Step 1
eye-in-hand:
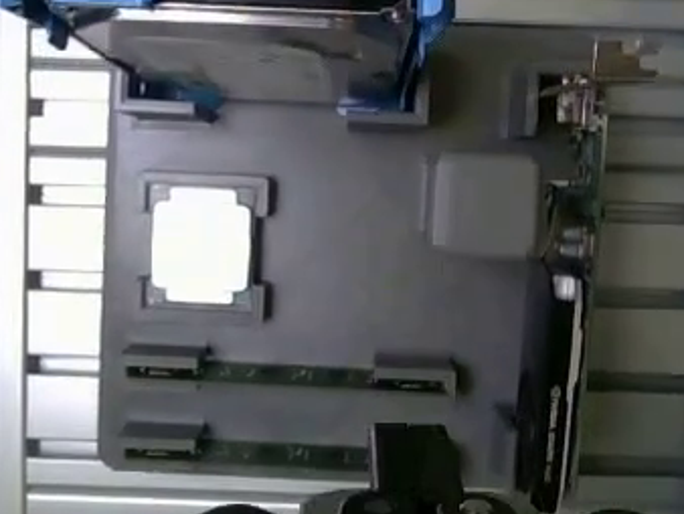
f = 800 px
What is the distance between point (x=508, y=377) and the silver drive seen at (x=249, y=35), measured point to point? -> 206 mm
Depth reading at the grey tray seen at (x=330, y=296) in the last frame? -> 358 mm
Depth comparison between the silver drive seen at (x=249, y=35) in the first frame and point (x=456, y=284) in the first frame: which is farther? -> Point (x=456, y=284) in the first frame
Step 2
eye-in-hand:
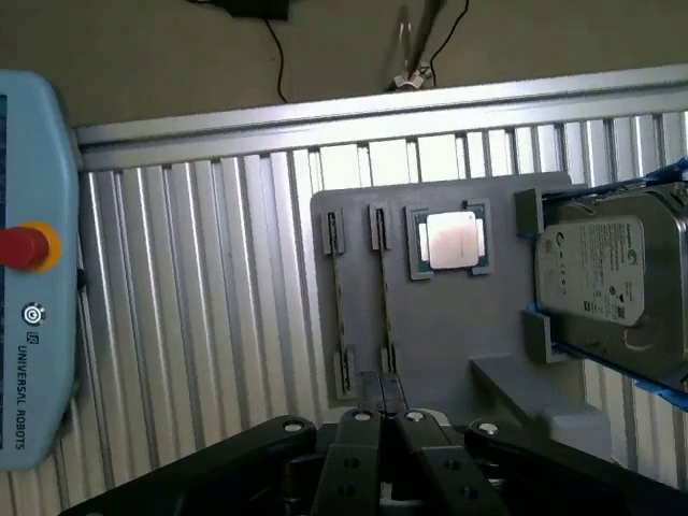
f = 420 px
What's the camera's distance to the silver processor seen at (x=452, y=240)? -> 322 mm
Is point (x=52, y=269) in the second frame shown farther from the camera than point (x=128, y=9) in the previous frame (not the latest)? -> Yes
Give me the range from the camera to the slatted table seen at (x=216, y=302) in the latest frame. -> 346 mm
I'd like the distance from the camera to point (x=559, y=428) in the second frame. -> 202 mm
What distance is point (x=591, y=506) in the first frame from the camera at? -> 373 mm
